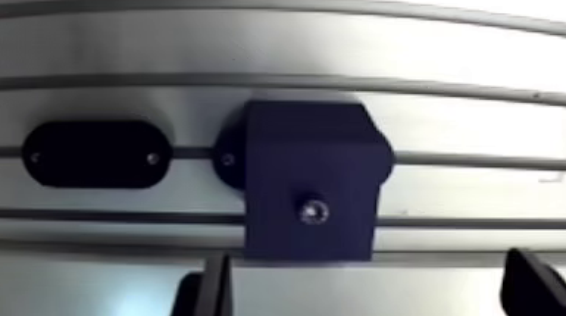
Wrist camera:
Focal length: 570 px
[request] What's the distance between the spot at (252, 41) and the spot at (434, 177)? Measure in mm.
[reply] 156
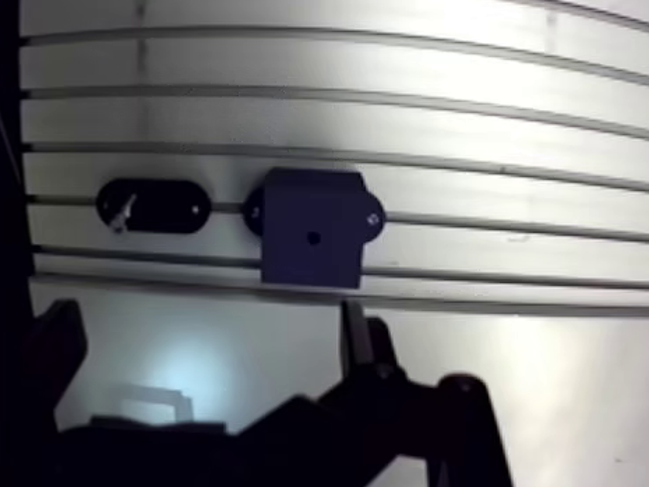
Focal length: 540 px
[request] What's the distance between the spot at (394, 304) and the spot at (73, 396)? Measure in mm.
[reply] 348
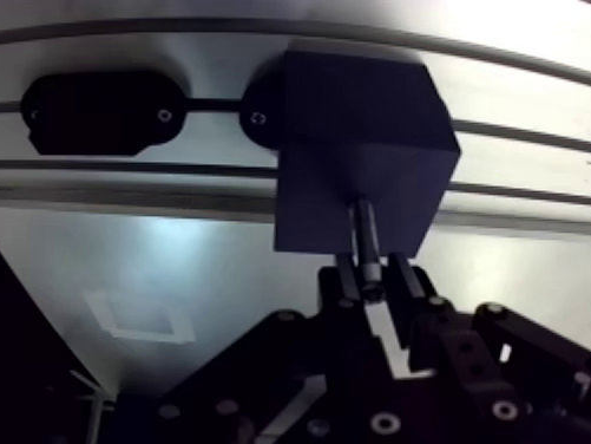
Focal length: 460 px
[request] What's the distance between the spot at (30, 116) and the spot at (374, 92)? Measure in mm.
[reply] 196
